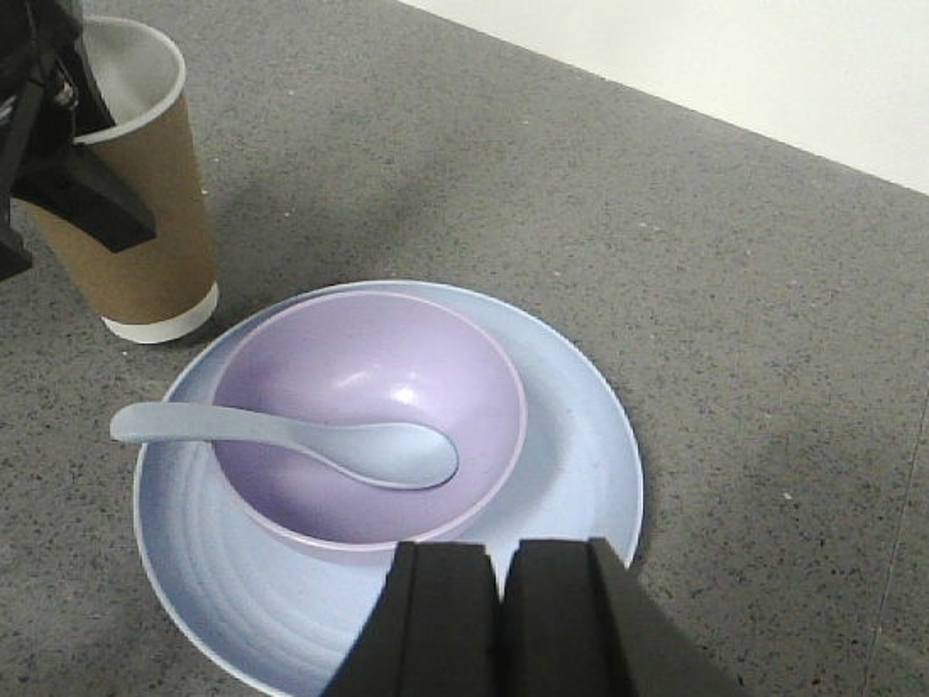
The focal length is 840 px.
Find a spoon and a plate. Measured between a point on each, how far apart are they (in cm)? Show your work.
Spoon: at (386, 455), depth: about 40.2 cm
Plate: at (273, 613), depth: about 35.1 cm
Difference across the image: about 7.3 cm
Depth difference = 40.2 - 35.1 = 5.1 cm
Total distance = sqrt(difference across the image^2 + depth difference^2) = sqrt(7.3^2 + 5.1^2) = 8.9 cm
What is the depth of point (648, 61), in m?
0.624
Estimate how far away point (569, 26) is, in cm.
63.6
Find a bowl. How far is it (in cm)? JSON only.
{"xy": [356, 356], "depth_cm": 40.9}
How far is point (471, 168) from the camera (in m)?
0.561
